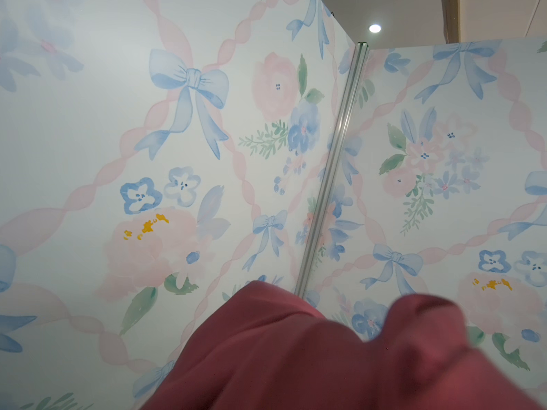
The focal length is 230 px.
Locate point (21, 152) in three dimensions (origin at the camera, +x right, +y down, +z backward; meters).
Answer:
(-0.295, -0.057, -0.295)

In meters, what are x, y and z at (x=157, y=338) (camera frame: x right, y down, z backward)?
(-0.243, 0.265, -0.501)

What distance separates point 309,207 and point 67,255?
2.080ft

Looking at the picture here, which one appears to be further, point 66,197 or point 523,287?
point 523,287

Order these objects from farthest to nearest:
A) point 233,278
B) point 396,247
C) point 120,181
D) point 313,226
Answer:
point 313,226 > point 396,247 > point 233,278 > point 120,181

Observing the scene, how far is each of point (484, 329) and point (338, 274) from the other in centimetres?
41.3

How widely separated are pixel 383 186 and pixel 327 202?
201 mm

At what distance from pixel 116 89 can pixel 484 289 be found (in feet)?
2.82

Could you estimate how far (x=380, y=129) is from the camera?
2.358 ft

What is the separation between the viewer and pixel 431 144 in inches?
24.55

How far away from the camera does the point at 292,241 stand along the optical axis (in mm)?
797

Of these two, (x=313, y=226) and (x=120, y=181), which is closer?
(x=120, y=181)

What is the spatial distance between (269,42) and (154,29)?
240 millimetres

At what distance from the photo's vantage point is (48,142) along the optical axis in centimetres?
30.8

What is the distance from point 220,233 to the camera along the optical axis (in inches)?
21.75

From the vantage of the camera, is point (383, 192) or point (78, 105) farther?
point (383, 192)

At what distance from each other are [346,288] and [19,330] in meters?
0.78

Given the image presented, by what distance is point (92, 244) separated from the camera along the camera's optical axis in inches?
14.61

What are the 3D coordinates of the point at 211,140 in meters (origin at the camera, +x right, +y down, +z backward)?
(-0.121, -0.120, -0.471)

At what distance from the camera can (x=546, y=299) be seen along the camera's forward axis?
0.48 metres

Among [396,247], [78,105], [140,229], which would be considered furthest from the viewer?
[396,247]

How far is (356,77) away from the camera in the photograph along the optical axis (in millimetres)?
745

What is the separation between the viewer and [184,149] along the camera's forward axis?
0.44 meters
